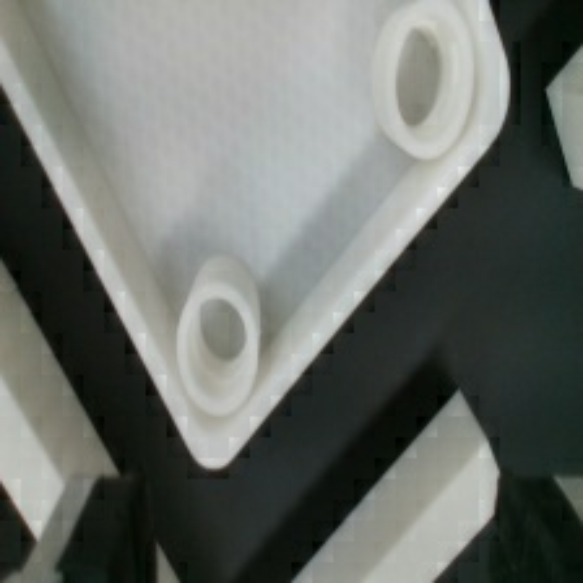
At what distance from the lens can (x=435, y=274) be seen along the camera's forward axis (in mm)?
197

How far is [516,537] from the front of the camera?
7.8 cm

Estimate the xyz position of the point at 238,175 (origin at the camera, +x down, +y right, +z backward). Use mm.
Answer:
(-28, -26, -183)

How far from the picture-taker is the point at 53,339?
192mm

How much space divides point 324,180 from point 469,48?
6.5 cm

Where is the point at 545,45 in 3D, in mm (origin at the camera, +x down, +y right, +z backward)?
(-60, 110, -182)

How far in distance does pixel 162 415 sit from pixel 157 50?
0.10 metres

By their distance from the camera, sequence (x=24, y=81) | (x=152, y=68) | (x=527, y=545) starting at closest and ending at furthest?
(x=527, y=545)
(x=24, y=81)
(x=152, y=68)

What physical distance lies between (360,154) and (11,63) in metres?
0.14

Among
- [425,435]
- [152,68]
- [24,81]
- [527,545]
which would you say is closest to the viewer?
[527,545]

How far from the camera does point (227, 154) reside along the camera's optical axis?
182 mm

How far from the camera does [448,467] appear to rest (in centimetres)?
18.9

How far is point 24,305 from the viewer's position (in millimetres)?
178

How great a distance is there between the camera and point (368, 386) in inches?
8.04

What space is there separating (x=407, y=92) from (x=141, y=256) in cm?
12.5

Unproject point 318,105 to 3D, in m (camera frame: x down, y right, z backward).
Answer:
(-0.045, 0.010, -0.180)

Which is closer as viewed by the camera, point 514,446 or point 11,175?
point 11,175

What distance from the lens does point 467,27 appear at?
0.498ft

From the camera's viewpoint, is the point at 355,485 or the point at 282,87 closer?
the point at 282,87

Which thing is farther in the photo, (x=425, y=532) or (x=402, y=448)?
(x=402, y=448)

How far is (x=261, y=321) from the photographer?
0.20m

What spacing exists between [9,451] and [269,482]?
11.4cm

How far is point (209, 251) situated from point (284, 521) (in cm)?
8.9
